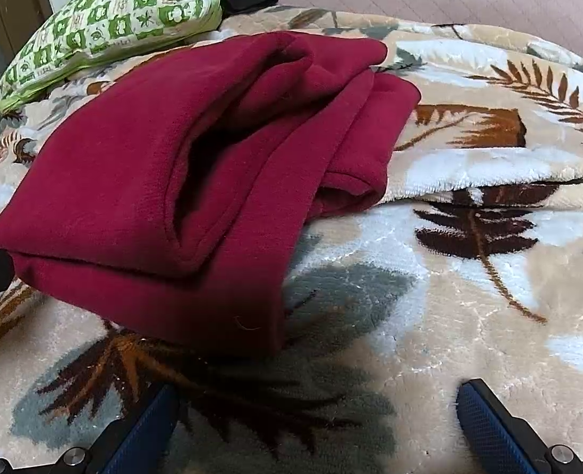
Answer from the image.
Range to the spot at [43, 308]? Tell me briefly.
Roughly 139 mm from the viewpoint.

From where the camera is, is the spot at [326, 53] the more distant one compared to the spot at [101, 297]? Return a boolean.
true

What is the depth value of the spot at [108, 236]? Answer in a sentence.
That's 81 mm.

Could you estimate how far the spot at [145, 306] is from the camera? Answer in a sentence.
The camera is 101 mm from the spot at [145, 306].

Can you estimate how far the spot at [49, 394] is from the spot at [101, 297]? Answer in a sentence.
The distance is about 58 mm.

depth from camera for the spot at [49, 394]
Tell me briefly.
Estimated at 104 mm.

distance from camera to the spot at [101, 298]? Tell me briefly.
Looks like 106 mm.

